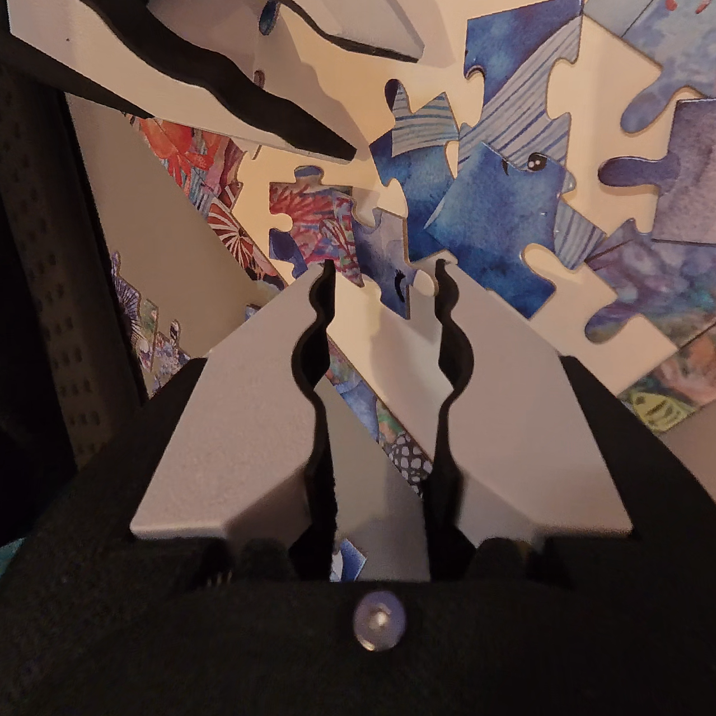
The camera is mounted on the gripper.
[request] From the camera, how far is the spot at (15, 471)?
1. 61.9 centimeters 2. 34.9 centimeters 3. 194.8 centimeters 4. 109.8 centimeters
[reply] 2.
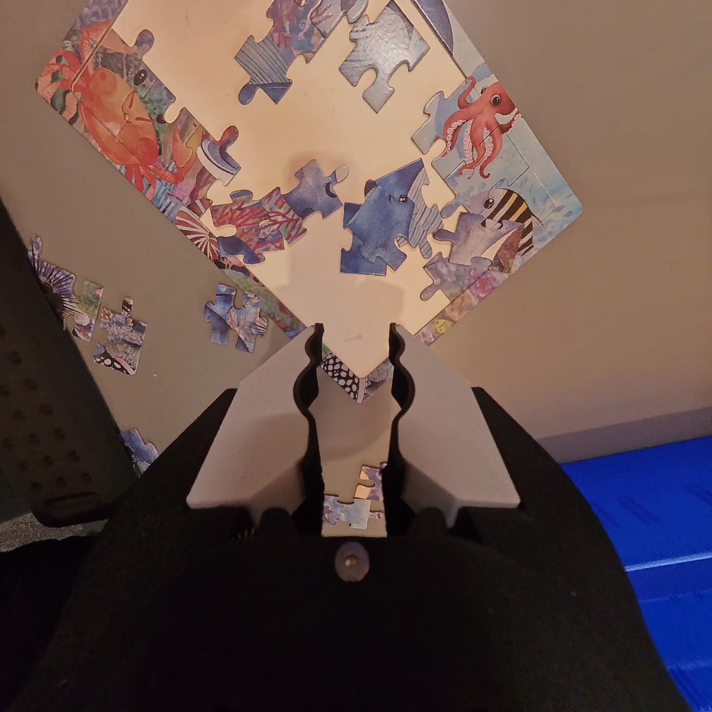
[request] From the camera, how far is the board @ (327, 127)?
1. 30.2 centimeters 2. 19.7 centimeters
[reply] 2.
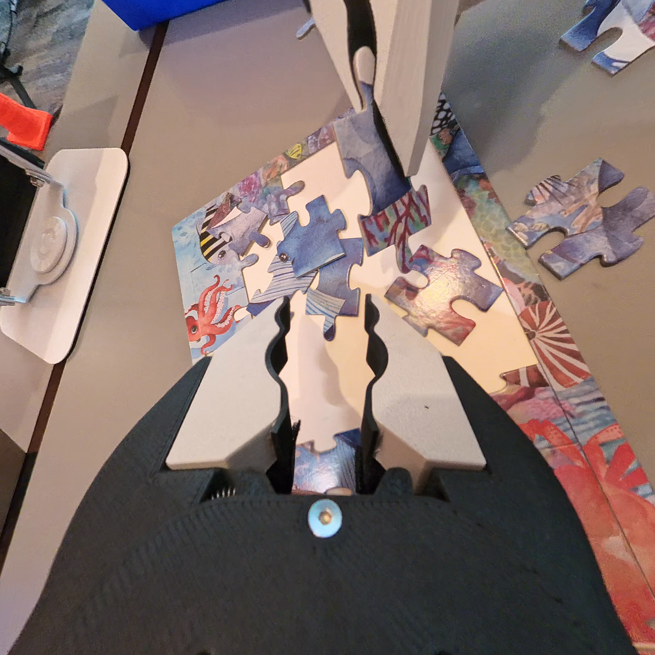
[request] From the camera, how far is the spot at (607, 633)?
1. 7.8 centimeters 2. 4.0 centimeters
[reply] 2.
